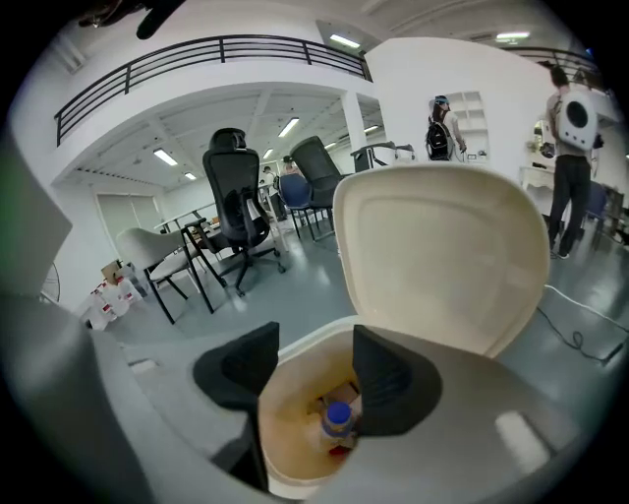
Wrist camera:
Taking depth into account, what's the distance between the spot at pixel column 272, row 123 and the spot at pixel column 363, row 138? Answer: approx. 253 centimeters
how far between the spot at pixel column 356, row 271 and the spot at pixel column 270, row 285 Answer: approx. 103 centimeters
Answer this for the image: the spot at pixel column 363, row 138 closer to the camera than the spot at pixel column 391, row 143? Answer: nope
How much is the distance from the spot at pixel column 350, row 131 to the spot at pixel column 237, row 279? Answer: approx. 326 centimeters
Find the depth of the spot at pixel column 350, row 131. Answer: approx. 249 centimeters
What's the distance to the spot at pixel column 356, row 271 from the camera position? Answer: approx. 20 centimeters
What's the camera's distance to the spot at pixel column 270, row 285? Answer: approx. 112 centimeters
